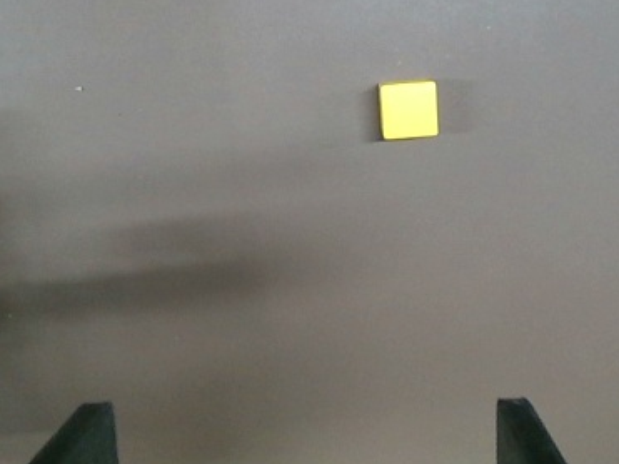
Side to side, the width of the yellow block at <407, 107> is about 2.1in.
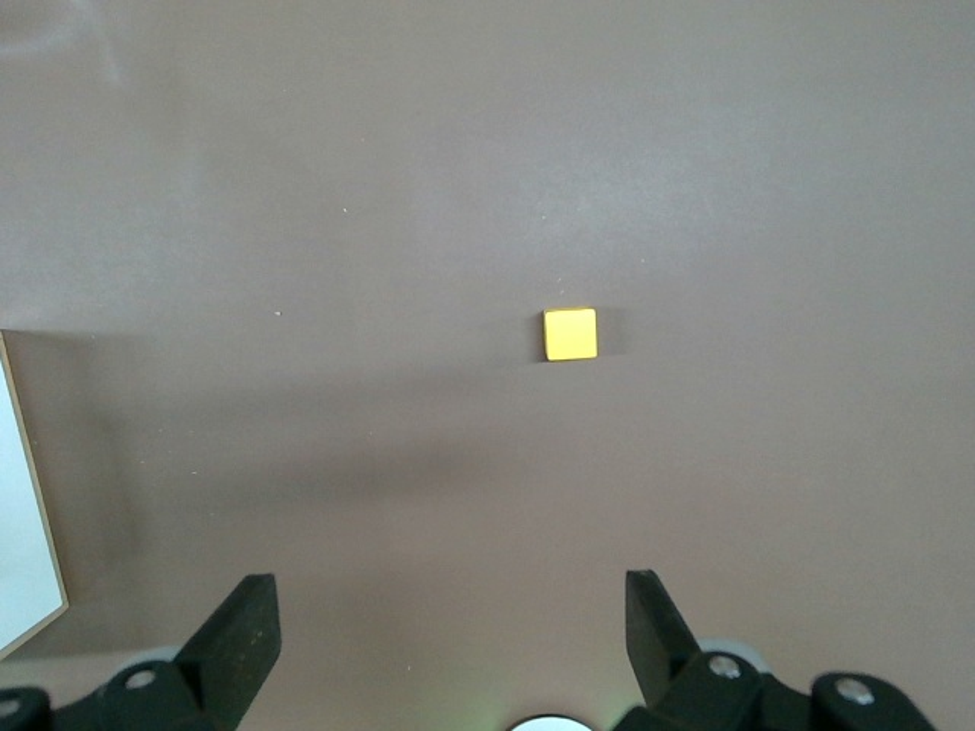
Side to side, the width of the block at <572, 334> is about 2.1in.
